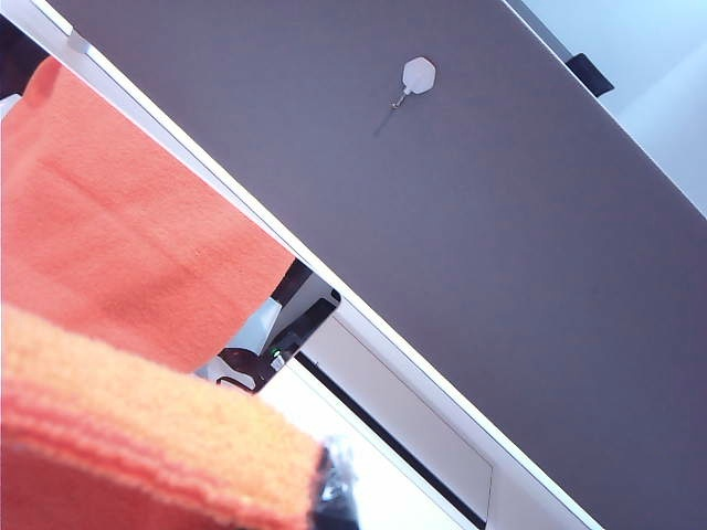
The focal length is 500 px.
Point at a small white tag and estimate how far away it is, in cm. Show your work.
Location: (419, 75)
Opposite edges: (402, 81), (428, 89)
Size in the image = sqrt((428 - 402)^2 + (89 - 81)^2) = 27 px
Real size ≈ 2.6 cm
Depth = focal length * real size / size in the image = 500 * 2.6 / 27 = 48.1 cm
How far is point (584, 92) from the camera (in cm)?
43.5
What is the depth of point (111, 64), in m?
0.577
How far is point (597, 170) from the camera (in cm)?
46.1
